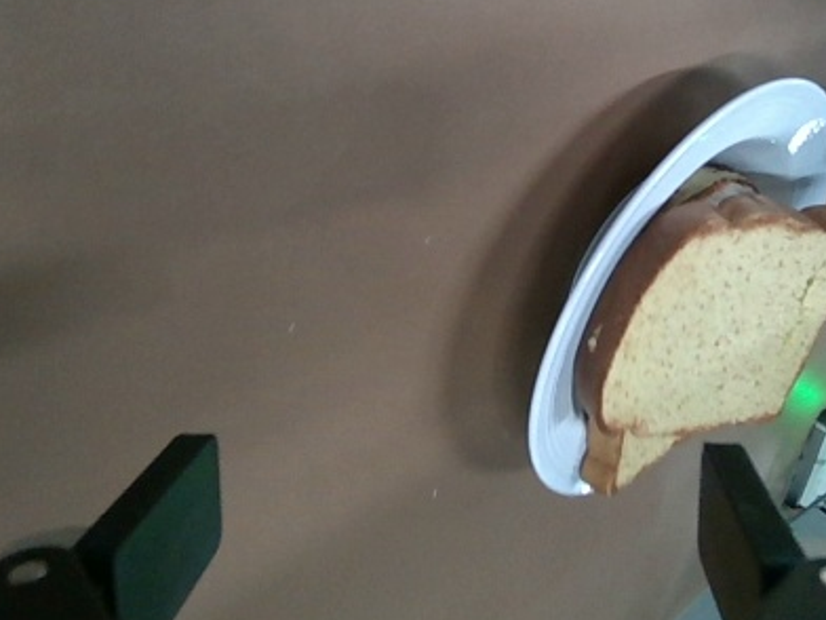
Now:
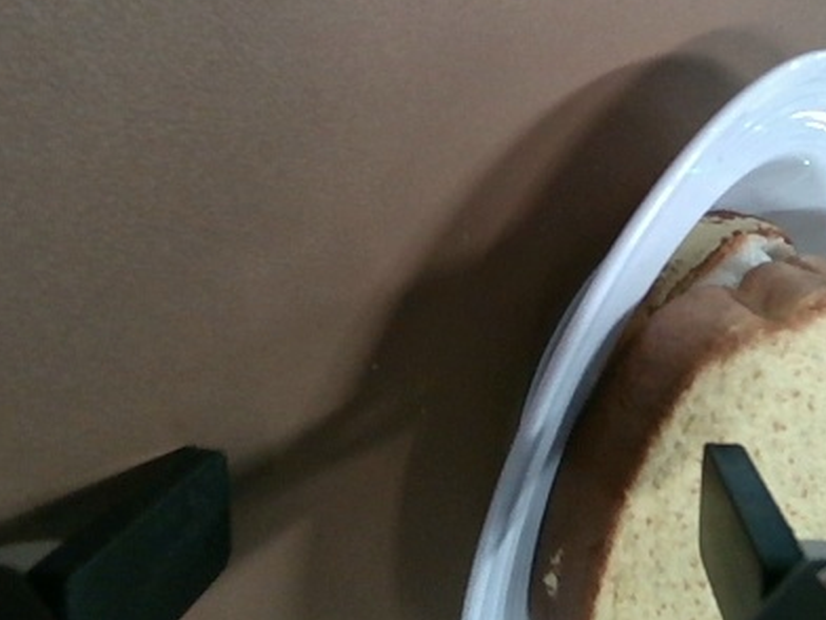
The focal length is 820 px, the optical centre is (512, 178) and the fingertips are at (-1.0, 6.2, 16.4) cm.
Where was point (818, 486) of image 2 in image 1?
[746, 330]
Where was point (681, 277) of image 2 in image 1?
[687, 197]
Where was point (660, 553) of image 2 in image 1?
[652, 338]
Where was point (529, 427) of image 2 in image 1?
[590, 265]
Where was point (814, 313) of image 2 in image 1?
[756, 224]
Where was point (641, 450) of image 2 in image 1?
[652, 275]
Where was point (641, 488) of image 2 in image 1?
[649, 296]
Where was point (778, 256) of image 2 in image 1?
[745, 194]
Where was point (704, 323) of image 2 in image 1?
[695, 217]
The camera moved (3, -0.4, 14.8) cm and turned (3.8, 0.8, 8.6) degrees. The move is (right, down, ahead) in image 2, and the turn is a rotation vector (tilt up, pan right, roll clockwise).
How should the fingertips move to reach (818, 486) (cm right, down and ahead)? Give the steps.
Match in image 1: (746, 330)
Lens distortion: small
With the camera's turn undone = (746, 330) rotated by (-3.8, -0.8, -8.6) degrees = (761, 350)
Disparity in y = 350 - 486 = -136 px
Pixels from centre = 350 - 178 = 172 px
Depth = (focal length * move down - pixels from centre * move ahead) / disparity = (820 * (-0.4) - 172 * 14.8) / (-136) = (-328 - 2545.6) / (-136) = -2873.6 / (-136) = 21.1 cm
Right of the camera = (x - centre x) * depth / focal length = (818 - 512) * 21.1 / 820 = 7.9 cm
Down from the camera = (y - centre y) * depth / focal length = (486 - 178) * 21.1 / 820 = 7.9 cm
From the fingertips = (right, down, depth) - fingertips = (7.9, 7.9, 21.1) - (-1.0, 6.2, 16.4) = (8.9, 1.7, 4.7) cm
Would closing now pinch that exact spot? no
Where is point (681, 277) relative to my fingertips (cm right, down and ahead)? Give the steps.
Match in image 1: (687, 197)
Lens distortion: small
With the camera's turn undone = (687, 197) rotated by (-3.8, -0.8, -8.6) degrees = (680, 226)
Disparity in y = 226 - 277 = -51 px
Pixels from centre = 226 - 178 = 48 px
Depth = (focal length * move down - pixels from centre * move ahead) / disparity = (820 * (-0.4) - 48 * 14.8) / (-51) = (-328 - 710.4) / (-51) = -1038.4 / (-51) = 20.4 cm
Right of the camera = (x - centre x) * depth / focal length = (681 - 512) * 20.4 / 820 = 4.2 cm
Down from the camera = (y - centre y) * depth / focal length = (277 - 178) * 20.4 / 820 = 2.5 cm
From the fingertips = (right, down, depth) - fingertips = (4.2, 2.5, 20.4) - (-1.0, 6.2, 16.4) = (5.2, -3.7, 4.0) cm
Would closing now pinch that exact spot? no
